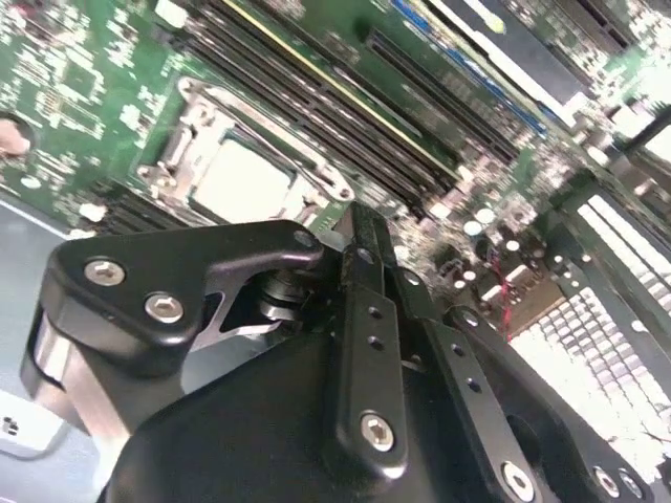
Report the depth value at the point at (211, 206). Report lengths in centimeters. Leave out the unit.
23.1
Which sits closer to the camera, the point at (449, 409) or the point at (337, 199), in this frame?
point at (449, 409)
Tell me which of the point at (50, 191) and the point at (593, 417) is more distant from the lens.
point at (50, 191)
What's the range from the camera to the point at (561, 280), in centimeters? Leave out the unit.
21.9
